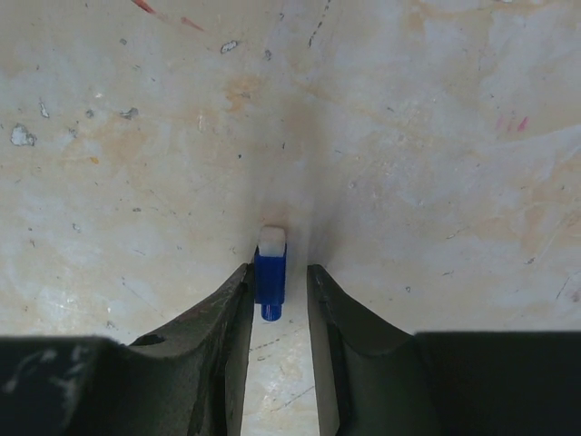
How far does the point at (183, 215) lie from the point of view of this shot? Use a full sentence.

Relative to the camera, the point at (183, 215) sits at a depth of 14.2cm.

In this image, is the point at (530, 89) over 6cm away from the camera?

yes

How much distance separates the camera from the point at (316, 25)? Use a full sentence.

The image puts the point at (316, 25) at a depth of 11.2cm.

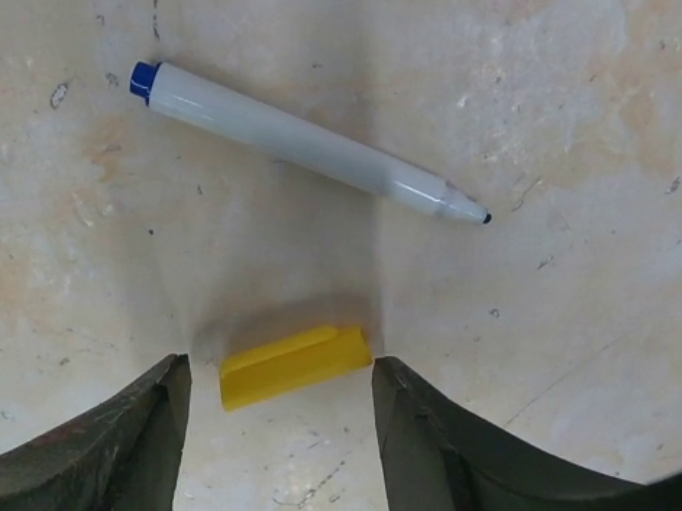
How far does the point at (316, 339) lie from the point of view of this shot? Use a full sentence.

Relative to the camera, the point at (316, 339) sits at a depth of 14.8cm.

In this image, is the point at (15, 395) over 35cm away from the camera?

no

How much distance separates the camera from the point at (494, 484)? Use a full sentence.

The image puts the point at (494, 484) at a depth of 6.9cm.

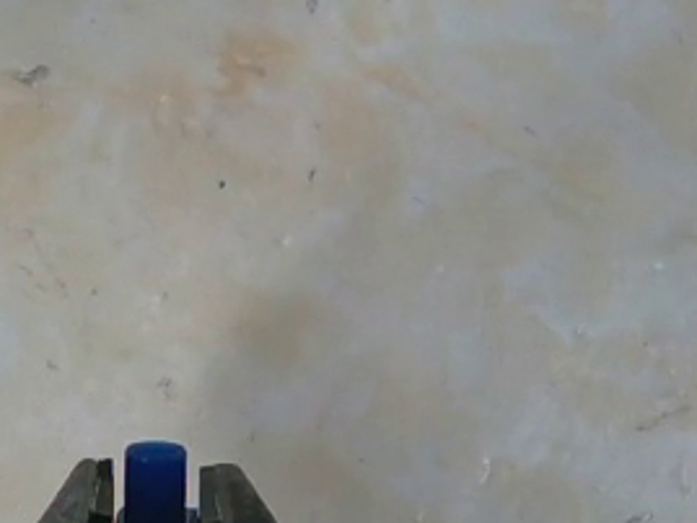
How far does the point at (472, 381) lie from the point of view of this shot? Use a full sentence.

Relative to the camera, the point at (472, 381) sits at a depth of 19.1cm.

In this image, is the point at (84, 397) over 28cm away from the camera?

no

How much distance separates the camera from the point at (291, 1)? Use a full sentence.

The image puts the point at (291, 1) at a depth of 18.8cm.

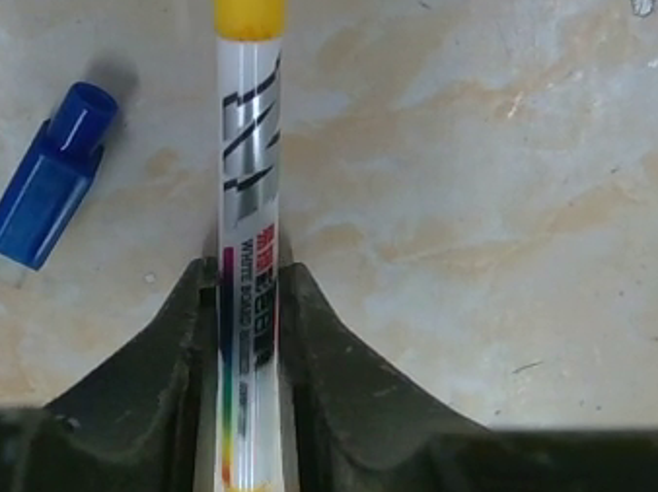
How far does the point at (524, 35) lie from the point of view of this shot? Use a full sentence.

Relative to the camera, the point at (524, 35) sits at a depth of 13.1cm.

In this image, is the point at (154, 41) over 7cm away from the camera?

yes

How much distance separates the camera from the point at (326, 63)? Use a full sentence.

The image puts the point at (326, 63) at a depth of 13.0cm.

